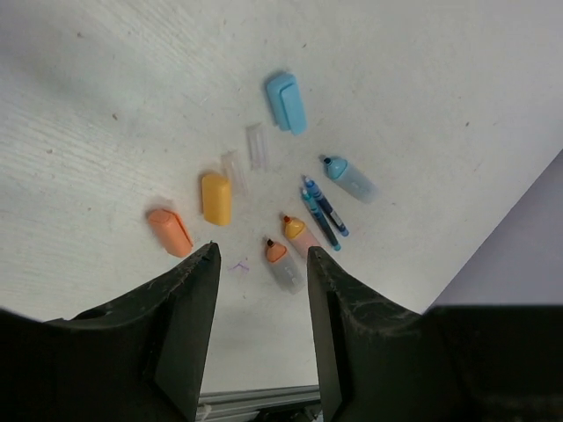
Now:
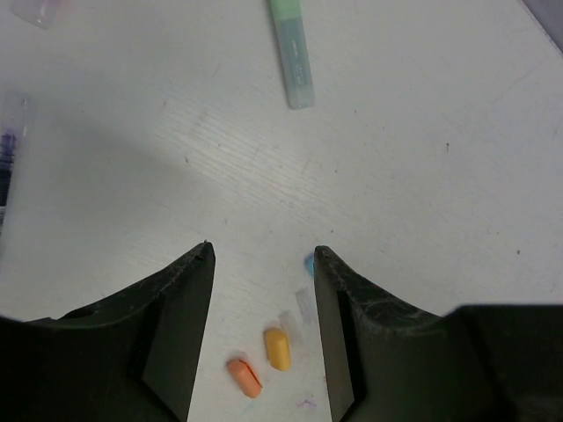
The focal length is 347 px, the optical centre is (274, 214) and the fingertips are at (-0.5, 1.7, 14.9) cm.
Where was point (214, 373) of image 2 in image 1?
[129, 225]
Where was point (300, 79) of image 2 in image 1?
out of view
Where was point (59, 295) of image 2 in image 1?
out of view
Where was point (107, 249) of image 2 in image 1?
out of view
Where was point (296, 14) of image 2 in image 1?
out of view
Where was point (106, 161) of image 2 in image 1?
out of view
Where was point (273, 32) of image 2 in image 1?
out of view
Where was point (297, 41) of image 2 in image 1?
out of view
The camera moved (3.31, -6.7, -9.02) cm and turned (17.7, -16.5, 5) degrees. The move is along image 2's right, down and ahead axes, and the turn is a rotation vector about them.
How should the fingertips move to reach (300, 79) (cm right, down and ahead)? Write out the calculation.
In image 1: out of view, so can't triangulate
Depth by eye ~ 29.9 cm
Right of the camera = (x - centre x) * depth / focal length = (300 - 274) * 29.9 / 347 = 2.2 cm
Down from the camera = (y - centre y) * depth / focal length = (79 - 214) * 29.9 / 347 = -11.6 cm
Offset = (right, down, depth) - fingertips = (2.2, -11.6, 29.9) - (-0.5, 1.7, 14.9) = (2.7, -13.3, 15.0) cm
Would closing now pinch that exact spot? no
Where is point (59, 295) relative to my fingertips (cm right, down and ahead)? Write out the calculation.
In image 1: out of view, so can't triangulate
Depth by eye ~ 28.9 cm
Right of the camera ~ -18.2 cm
Down from the camera ~ 6.9 cm
Offset = (right, down, depth) - fingertips = (-18.2, 6.9, 28.9) - (-0.5, 1.7, 14.9) = (-17.7, 5.2, 14.0) cm
Would closing now pinch that exact spot? no
